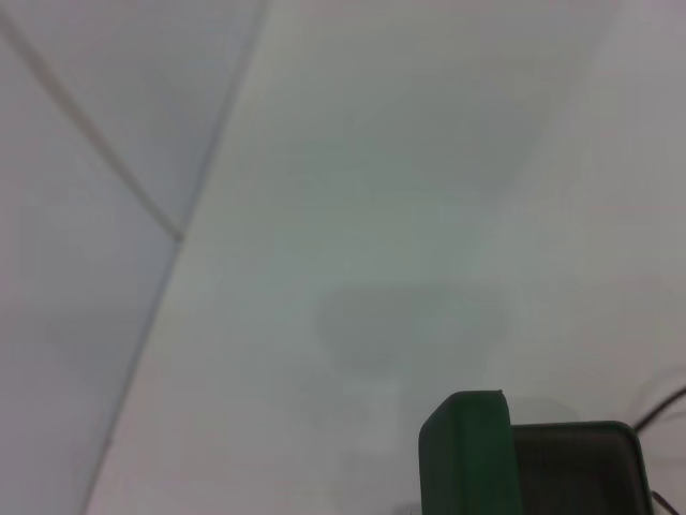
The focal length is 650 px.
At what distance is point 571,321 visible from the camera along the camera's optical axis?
32.7cm

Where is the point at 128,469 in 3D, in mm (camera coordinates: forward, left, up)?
(351, 111, -112)

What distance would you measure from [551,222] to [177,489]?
0.803 feet

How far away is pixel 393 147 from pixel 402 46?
10.2cm

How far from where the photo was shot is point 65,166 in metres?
0.321

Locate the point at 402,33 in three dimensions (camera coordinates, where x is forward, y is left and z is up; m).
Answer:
(0.493, -0.050, 0.170)

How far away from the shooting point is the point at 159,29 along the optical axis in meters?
0.392

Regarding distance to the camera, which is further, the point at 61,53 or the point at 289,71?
the point at 289,71

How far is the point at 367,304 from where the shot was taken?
36.6cm

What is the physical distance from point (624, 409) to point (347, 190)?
8.09 inches

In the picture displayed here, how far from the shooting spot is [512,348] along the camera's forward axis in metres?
0.328

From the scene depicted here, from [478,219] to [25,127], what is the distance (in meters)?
0.239

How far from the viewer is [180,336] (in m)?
0.390

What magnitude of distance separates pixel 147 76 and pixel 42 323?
0.516 feet

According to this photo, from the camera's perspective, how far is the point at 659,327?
31.3cm

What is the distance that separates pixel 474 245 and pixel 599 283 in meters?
0.069

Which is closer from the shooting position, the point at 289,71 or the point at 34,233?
the point at 34,233

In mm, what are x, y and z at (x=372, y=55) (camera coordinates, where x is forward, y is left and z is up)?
(489, -27, 153)

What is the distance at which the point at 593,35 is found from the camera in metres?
0.435

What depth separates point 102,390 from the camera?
0.343m

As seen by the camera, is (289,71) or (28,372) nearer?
(28,372)
